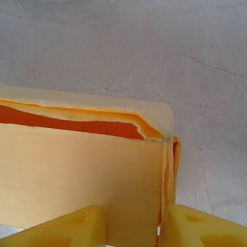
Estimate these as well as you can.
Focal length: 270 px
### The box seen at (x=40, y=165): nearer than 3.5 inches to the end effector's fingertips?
yes

